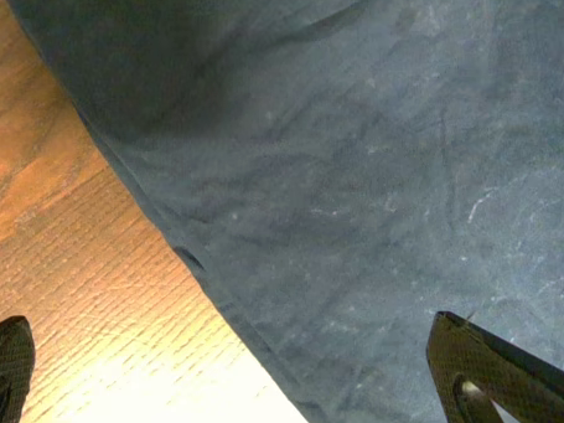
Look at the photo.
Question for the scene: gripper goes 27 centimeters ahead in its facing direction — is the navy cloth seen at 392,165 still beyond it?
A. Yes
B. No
B
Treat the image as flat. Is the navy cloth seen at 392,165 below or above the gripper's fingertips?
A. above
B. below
A
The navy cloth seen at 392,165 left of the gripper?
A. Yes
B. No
B
